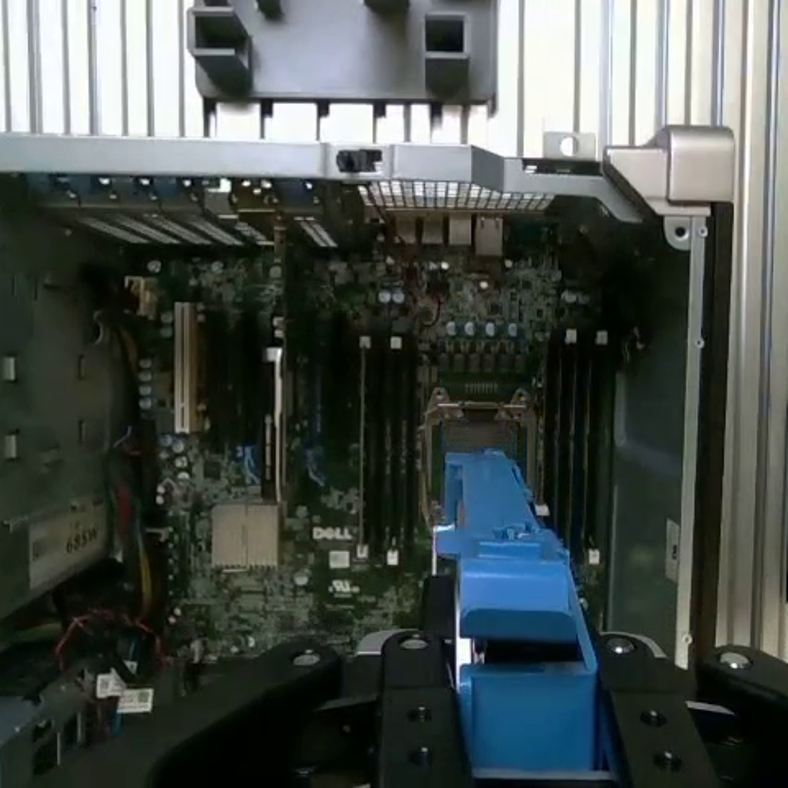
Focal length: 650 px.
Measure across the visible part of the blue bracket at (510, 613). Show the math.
Real span ≈ 2.2 cm
Edge pixels: (458, 621), (578, 603)
Apparent span = √((578 − 458)² + (621 − 603)²) = 121 px
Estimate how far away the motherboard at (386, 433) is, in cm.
43.4
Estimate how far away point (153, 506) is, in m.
0.435
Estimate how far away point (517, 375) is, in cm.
43.7
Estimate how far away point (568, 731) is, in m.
0.103
